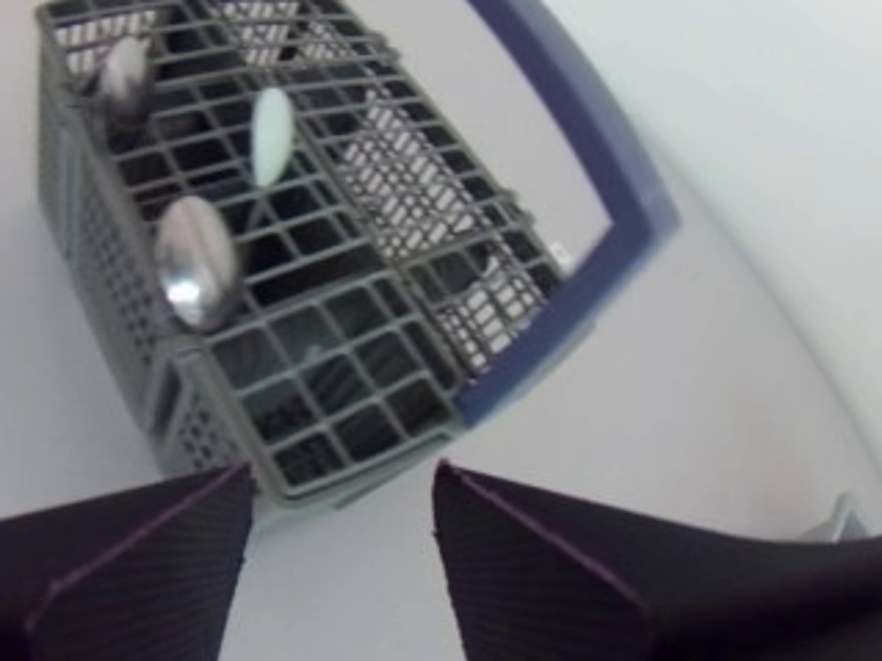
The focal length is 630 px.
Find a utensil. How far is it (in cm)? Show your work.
Position in the image: (194, 244)
Endpoints: (197, 197), (197, 327)
Size in the image = 327 - 197 = 130 px
True size ≈ 3.7 cm
Distance = focal length · true size / size in the image = 630 · 3.7 / 130 = 17.9 cm
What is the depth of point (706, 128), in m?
0.56
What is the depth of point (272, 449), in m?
0.16
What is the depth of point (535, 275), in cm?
23.0
